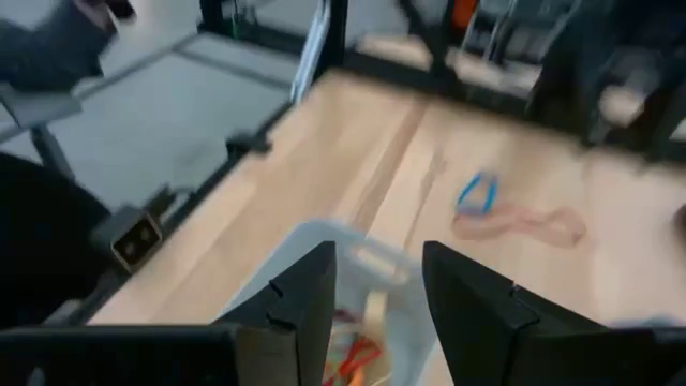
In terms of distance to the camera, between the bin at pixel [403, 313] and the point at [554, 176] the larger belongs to the point at [554, 176].
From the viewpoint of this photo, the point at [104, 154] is 145.9 cm away.
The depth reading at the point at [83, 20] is 56.3 cm.
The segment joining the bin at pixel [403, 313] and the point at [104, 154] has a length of 159.2 cm.
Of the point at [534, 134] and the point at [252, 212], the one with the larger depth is the point at [534, 134].
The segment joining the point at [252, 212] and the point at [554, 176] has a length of 39.3 cm.
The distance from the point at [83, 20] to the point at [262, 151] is 40.3 cm.
